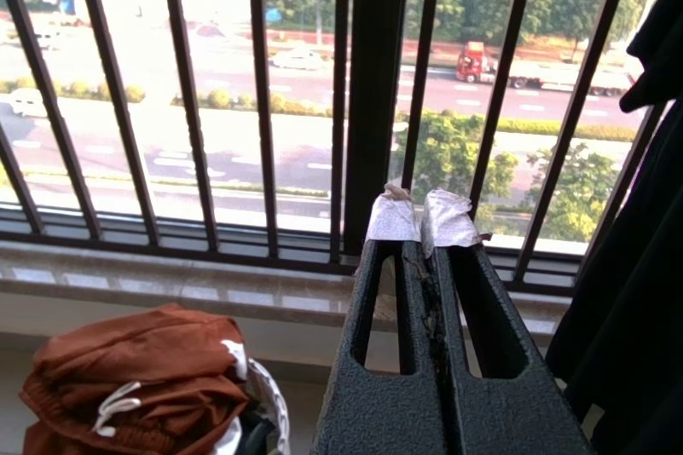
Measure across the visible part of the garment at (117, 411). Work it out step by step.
Physical size ≈ 27.2 cm
Opposite edges: (33, 411), (241, 411)
Apparent size = 241 − 33 = 208 px
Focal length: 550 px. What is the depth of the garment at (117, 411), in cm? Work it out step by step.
Distance = focal length × physical size / apparent size = 550 × 27.2 / 208 = 71.9 cm
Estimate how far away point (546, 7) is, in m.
0.80
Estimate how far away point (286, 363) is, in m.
1.30
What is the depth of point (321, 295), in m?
1.16
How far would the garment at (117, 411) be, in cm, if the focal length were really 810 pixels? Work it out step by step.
Distance = focal length × physical size / apparent size = 810 × 27.2 / 208 = 105.9 cm
